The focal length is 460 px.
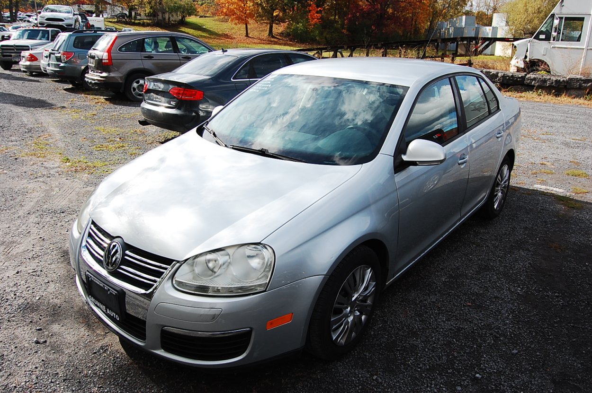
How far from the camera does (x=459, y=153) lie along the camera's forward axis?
366 cm

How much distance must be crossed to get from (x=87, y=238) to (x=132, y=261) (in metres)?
0.51

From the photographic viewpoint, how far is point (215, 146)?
340cm

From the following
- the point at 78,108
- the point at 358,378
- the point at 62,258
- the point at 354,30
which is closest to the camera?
the point at 358,378

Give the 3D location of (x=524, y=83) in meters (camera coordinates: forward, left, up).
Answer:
(14.00, -6.96, 3.43)

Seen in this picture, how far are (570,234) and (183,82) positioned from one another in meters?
5.65

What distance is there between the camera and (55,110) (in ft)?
35.4

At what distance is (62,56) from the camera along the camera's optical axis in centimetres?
1366

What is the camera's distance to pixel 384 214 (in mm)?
2812

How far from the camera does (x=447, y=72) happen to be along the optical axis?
12.8 feet

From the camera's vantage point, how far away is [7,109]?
10.7 m

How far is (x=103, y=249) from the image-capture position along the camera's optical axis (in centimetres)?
254

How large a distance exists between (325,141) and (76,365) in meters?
2.06

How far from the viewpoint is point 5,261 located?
3812 millimetres

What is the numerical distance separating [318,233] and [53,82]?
16481mm

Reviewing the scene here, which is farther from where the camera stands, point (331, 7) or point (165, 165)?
point (331, 7)

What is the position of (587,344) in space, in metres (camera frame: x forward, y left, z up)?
(2.97, -1.88, -0.96)

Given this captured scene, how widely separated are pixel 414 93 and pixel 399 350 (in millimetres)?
1779

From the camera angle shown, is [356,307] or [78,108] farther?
[78,108]

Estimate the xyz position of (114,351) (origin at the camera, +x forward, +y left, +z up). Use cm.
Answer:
(279, 110, -94)

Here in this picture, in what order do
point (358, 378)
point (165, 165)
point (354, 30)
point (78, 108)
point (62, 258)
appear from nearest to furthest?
point (358, 378) → point (165, 165) → point (62, 258) → point (78, 108) → point (354, 30)

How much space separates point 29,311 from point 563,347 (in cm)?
355

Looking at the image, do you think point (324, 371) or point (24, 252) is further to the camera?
point (24, 252)
